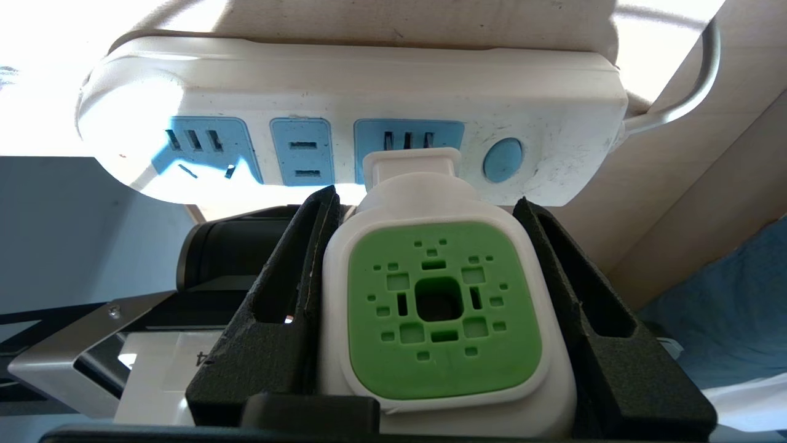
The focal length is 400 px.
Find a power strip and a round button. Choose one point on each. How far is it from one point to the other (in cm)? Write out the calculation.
Power strip: at (344, 93), depth ≈ 15.1 cm
Round button: at (502, 159), depth ≈ 17.4 cm
Gap across the image ≈ 7.0 cm
Depth gap = 17.4 - 15.1 = 2.3 cm
Distance = √(gap across the image² + depth gap²) = √(7.0² + 2.3²) = 7.4 cm
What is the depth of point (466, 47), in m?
0.172
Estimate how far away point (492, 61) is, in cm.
16.4
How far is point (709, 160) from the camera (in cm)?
116.5
